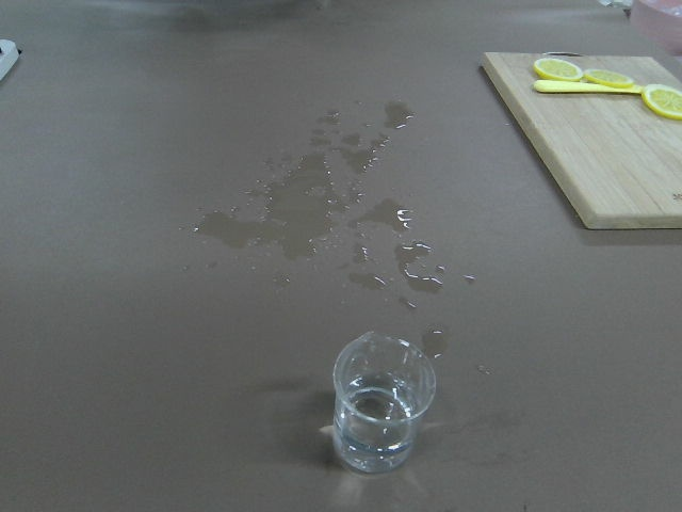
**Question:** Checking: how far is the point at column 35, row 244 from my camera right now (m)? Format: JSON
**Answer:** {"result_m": 0.371}

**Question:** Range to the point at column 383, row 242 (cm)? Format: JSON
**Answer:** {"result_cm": 39.8}

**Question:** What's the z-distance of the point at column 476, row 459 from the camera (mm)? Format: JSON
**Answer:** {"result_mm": 277}

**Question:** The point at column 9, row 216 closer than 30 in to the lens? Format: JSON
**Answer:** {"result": true}

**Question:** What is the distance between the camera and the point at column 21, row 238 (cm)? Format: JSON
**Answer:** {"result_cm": 37.5}

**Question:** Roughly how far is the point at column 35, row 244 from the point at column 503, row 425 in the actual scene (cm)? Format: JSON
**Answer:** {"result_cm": 35.3}

